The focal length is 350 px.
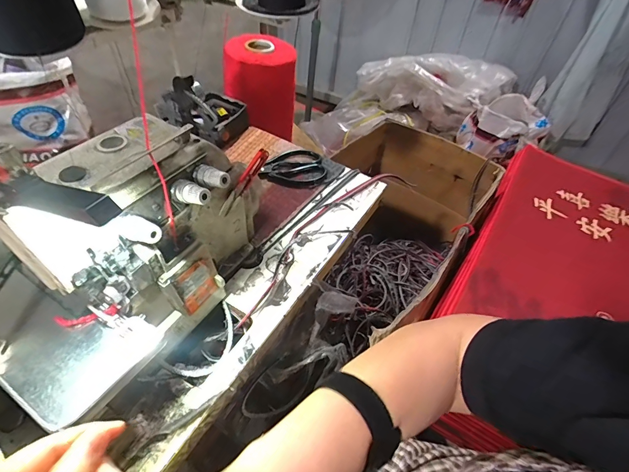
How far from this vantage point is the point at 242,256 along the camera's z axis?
54.4 centimetres

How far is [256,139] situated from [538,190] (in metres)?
0.811

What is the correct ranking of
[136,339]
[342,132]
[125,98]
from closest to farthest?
[136,339] → [125,98] → [342,132]

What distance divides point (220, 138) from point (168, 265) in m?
0.180

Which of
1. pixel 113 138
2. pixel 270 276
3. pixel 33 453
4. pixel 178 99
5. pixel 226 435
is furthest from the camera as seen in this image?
pixel 226 435

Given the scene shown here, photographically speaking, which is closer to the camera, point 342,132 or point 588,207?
point 588,207

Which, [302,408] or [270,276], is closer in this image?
[302,408]

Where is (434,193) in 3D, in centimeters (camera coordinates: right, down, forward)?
(40.1, -14.1, 115.9)

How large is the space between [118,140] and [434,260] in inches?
36.91

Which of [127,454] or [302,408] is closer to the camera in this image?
[302,408]

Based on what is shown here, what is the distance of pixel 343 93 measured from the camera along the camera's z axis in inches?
103.84

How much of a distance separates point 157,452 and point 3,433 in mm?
166

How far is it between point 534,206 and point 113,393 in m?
1.057

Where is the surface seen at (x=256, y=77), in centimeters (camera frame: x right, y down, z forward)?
(-14.9, -40.5, 88.8)

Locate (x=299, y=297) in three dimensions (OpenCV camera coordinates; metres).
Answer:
(-0.023, 0.090, 0.512)

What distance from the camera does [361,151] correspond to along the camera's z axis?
3.905 feet

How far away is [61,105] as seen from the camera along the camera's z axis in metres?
1.060

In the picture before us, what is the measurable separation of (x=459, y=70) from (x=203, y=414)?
1.685 metres

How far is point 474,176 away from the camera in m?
1.037

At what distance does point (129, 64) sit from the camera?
1.386 m

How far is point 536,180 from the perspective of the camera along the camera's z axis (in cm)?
101.4

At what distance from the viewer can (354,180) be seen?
0.704 m

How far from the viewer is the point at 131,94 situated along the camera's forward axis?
146.0cm
